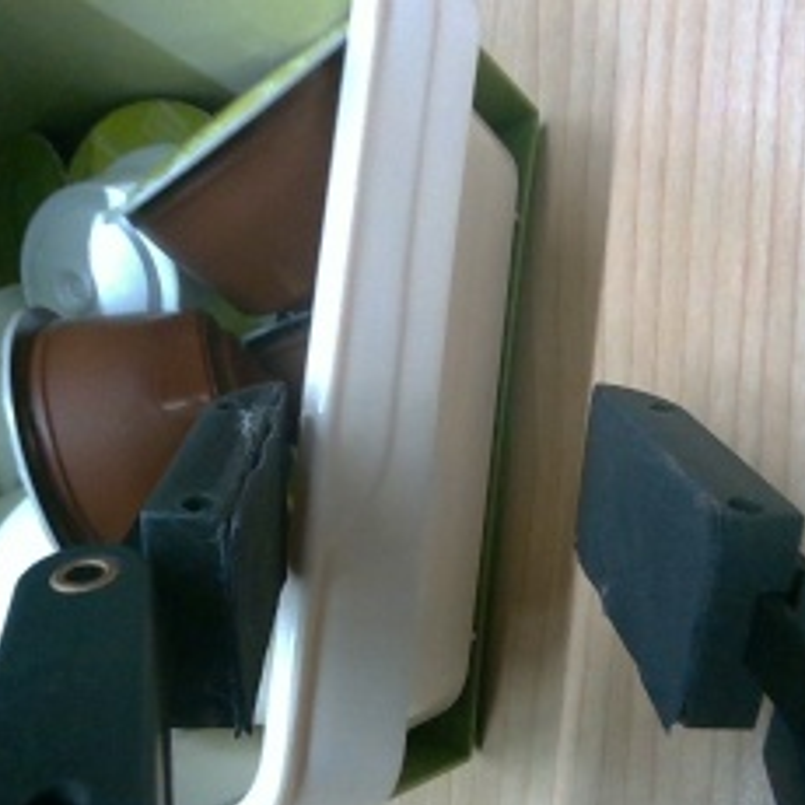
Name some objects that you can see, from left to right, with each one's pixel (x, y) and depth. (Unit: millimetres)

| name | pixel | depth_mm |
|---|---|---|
| brown coffee capsule | [103, 407] | 111 |
| brown coffee capsule | [243, 222] | 119 |

